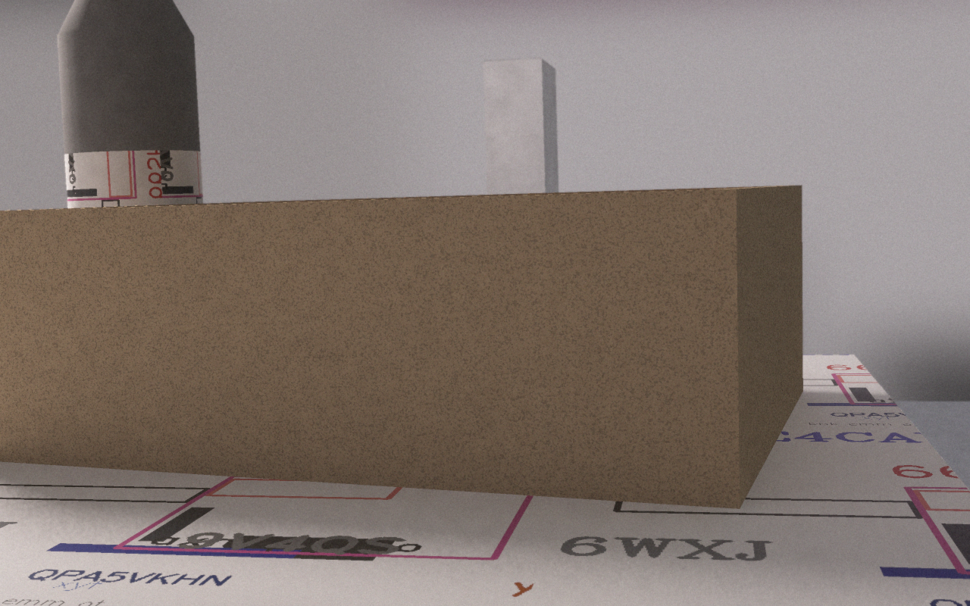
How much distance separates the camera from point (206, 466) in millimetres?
521

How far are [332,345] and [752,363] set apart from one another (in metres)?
0.174

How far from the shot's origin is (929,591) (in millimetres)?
346

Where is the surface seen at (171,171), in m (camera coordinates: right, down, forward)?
(-0.204, -0.086, 0.762)

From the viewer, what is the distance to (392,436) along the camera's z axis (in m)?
0.487

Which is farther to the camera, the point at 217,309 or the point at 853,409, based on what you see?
the point at 853,409

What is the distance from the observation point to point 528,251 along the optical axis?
45.9 cm

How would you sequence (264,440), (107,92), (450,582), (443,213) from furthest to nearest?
1. (107,92)
2. (264,440)
3. (443,213)
4. (450,582)

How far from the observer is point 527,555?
0.392 metres

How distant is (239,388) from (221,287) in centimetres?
4.5

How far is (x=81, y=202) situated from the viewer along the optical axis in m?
0.757

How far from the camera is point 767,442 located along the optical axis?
52.0cm

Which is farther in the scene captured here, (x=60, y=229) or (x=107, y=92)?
(x=107, y=92)

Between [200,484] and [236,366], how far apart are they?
0.053 meters

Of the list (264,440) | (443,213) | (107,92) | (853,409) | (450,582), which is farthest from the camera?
(107,92)

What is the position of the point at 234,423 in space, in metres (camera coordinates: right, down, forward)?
(-0.110, 0.053, 0.514)

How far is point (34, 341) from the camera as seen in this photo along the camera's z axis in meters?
0.547

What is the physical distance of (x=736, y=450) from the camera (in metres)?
0.438

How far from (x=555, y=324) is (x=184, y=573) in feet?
0.547

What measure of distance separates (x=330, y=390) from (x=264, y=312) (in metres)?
0.045

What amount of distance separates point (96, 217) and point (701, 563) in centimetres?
31.3

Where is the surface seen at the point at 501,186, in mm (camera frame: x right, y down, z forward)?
(35, -247, 2484)
